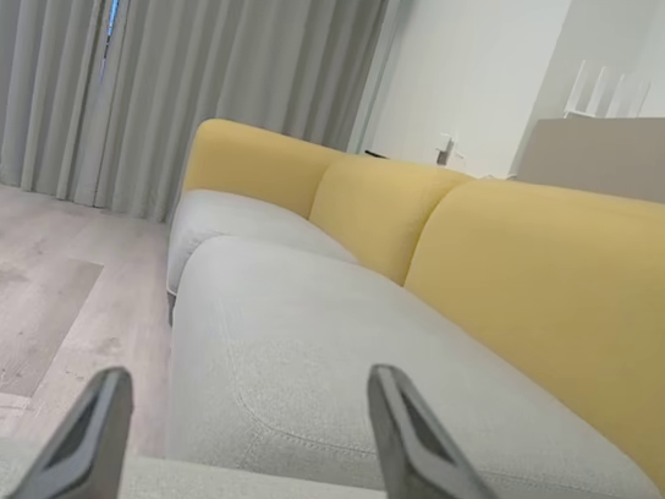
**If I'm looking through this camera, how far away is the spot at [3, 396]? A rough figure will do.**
42 inches

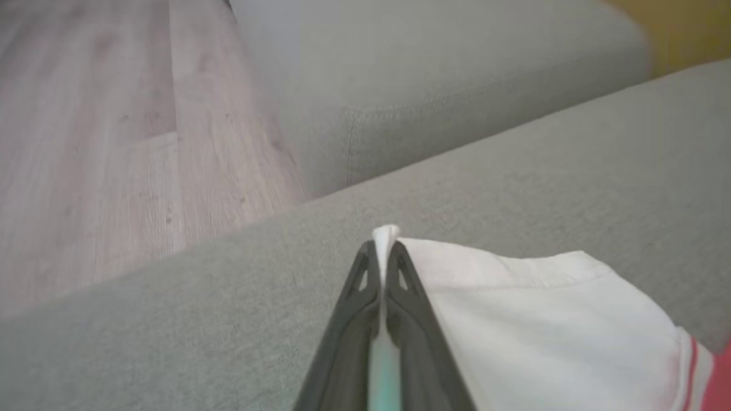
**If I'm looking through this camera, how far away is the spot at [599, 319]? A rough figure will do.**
5 inches

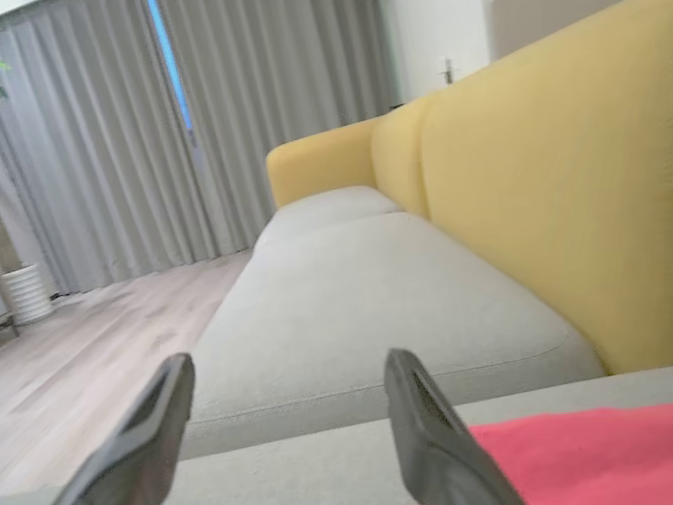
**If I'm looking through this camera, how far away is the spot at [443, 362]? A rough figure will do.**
21 inches

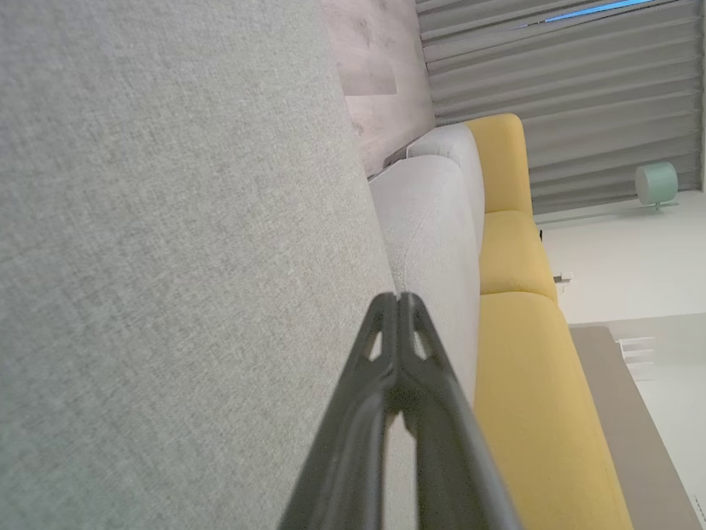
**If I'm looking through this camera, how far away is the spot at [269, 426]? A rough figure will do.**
7 inches

